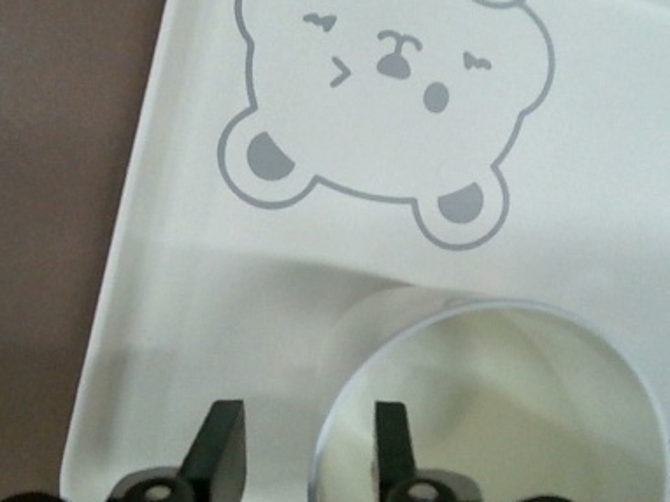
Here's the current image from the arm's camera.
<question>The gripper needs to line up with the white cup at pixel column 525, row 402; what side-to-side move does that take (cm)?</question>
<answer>6.4 cm right.</answer>
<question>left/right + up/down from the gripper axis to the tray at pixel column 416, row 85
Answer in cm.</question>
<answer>3.1 cm right, 9.6 cm up.</answer>
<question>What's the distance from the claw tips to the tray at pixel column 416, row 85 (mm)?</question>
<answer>117 mm.</answer>
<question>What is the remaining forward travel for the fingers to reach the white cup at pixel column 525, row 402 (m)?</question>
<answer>0.043 m.</answer>
